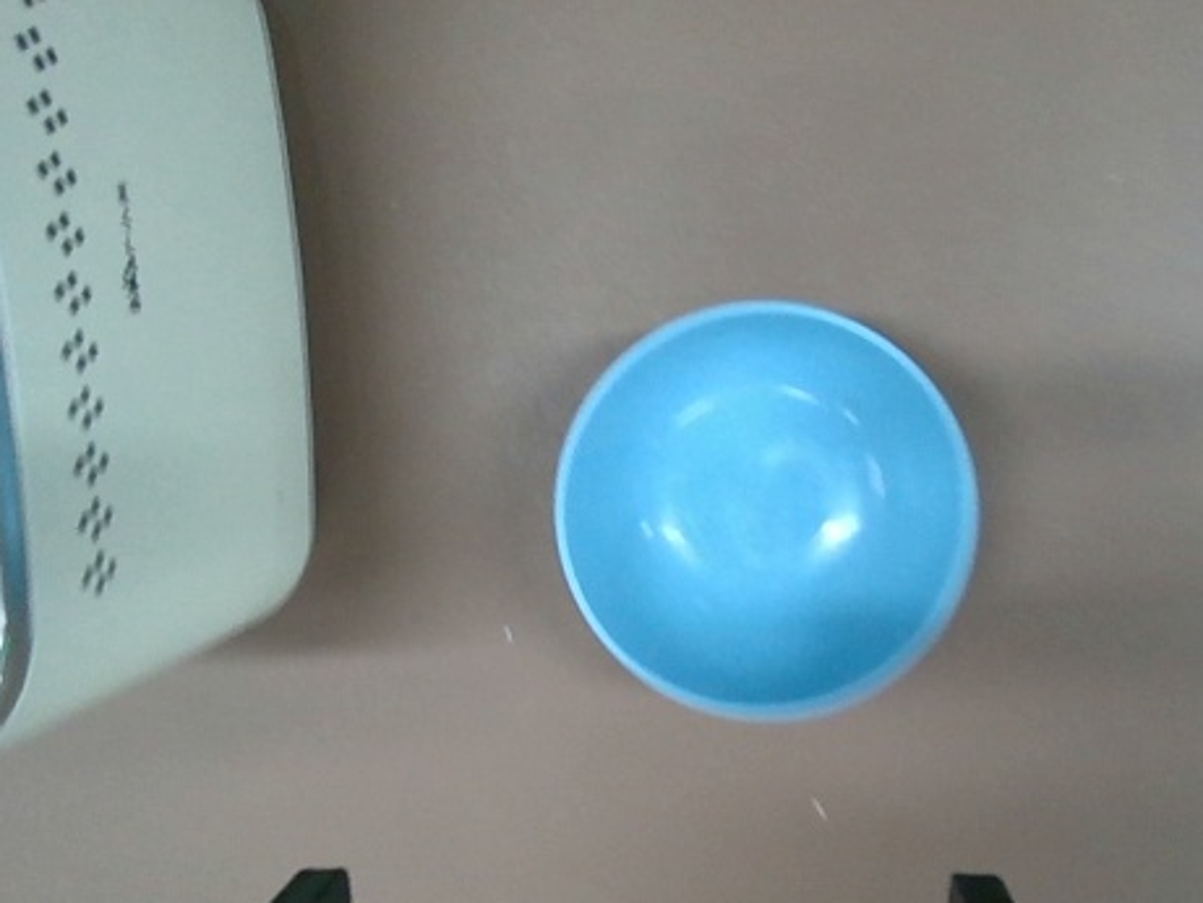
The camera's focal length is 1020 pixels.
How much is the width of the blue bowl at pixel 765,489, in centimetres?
Approximately 13.6 cm
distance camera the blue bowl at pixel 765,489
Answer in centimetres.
Approximately 35.6 cm
